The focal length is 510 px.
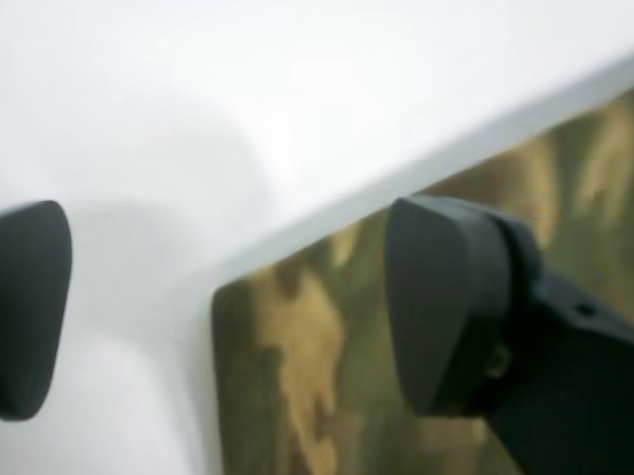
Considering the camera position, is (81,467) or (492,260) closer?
(492,260)

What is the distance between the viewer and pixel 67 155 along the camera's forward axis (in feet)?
0.52

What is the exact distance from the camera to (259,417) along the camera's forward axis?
0.516 ft

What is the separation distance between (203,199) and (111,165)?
1.26 inches

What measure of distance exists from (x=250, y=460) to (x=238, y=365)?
1.18 inches

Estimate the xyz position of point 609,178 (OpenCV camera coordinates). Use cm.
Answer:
(9.3, -1.9, 18.1)

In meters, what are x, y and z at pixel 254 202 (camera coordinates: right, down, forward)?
(-0.021, -0.011, 0.165)

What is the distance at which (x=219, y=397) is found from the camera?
156 mm

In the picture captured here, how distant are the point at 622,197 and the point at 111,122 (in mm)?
167

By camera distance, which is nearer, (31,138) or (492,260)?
(492,260)

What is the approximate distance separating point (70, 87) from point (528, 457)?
0.528 feet

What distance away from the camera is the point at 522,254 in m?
0.08

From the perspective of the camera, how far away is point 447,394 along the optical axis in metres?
0.08

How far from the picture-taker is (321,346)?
16.3cm

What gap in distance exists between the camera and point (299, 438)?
0.16 m

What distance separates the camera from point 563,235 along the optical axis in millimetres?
178

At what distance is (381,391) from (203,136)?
0.325 ft

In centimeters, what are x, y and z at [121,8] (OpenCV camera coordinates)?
(-6.5, -7.6, 16.5)

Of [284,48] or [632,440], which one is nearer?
[632,440]

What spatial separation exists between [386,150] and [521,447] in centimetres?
11.0

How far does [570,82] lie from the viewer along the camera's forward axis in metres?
0.18
